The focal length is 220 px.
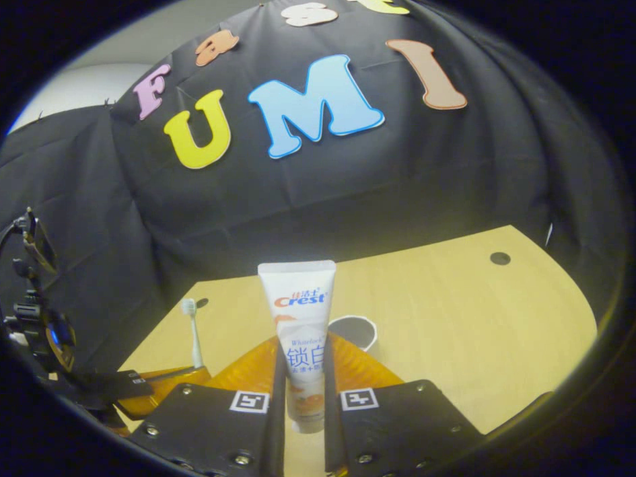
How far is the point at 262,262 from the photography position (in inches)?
28.59

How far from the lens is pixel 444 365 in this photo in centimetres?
21.7

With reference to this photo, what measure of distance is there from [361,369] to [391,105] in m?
0.613

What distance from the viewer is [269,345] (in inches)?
4.63

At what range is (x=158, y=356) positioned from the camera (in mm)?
342

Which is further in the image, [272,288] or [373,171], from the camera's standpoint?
[373,171]

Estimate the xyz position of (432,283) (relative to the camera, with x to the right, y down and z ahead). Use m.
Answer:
(0.237, 0.103, 0.391)

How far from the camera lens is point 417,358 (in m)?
0.250

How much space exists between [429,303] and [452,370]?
0.163 meters

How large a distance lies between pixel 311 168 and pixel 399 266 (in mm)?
370

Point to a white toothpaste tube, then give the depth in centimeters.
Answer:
(302, 325), 11.2 centimeters

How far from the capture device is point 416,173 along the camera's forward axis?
0.508m

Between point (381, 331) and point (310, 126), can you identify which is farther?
point (310, 126)

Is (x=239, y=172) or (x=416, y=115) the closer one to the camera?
(x=416, y=115)

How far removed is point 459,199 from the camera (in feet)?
1.652

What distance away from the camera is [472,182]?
0.472 meters

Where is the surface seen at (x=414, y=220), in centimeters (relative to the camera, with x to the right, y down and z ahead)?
(27.0, -5.8, 56.0)

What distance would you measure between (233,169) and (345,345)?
664 mm
